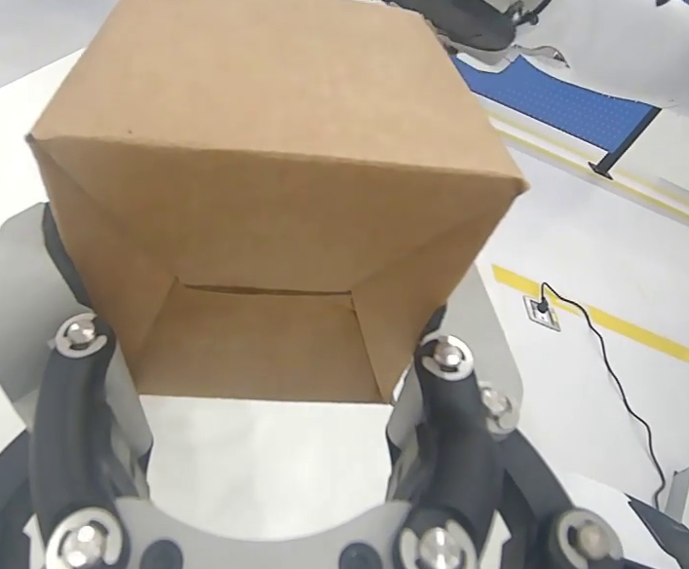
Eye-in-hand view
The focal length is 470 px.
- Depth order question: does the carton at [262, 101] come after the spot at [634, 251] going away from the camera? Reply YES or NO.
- NO.
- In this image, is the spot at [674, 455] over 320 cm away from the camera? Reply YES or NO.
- NO.
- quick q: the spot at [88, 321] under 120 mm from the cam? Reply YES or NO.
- YES.
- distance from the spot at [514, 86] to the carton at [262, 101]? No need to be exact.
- 326 cm.
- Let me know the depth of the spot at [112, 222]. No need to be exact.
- 8 cm.
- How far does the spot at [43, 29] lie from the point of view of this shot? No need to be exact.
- 170 cm.
